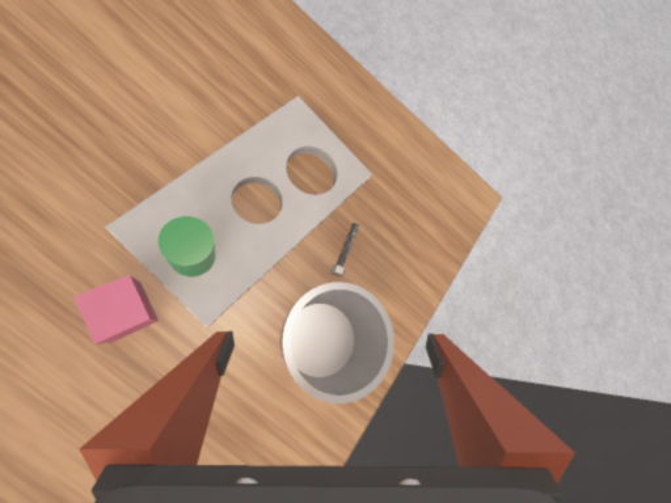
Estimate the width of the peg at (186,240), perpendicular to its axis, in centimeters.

2.7 centimeters

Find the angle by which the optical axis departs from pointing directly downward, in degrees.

23°

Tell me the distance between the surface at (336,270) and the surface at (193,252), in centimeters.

9.7 centimeters

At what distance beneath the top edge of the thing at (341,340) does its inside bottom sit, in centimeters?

4.3 centimeters

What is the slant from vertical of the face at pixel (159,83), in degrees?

90°

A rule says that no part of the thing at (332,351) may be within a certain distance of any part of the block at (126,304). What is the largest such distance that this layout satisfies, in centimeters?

7.0 centimeters

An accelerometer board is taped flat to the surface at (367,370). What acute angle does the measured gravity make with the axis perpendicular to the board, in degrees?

85°

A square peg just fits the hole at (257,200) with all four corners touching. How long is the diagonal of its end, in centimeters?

3.5 centimeters

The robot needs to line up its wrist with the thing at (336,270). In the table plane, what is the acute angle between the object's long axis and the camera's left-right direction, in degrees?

69°

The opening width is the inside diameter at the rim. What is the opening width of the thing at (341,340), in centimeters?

5.6 centimeters

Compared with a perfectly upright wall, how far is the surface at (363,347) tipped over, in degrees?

7°

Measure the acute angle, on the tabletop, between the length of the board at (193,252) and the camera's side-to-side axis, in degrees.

47°

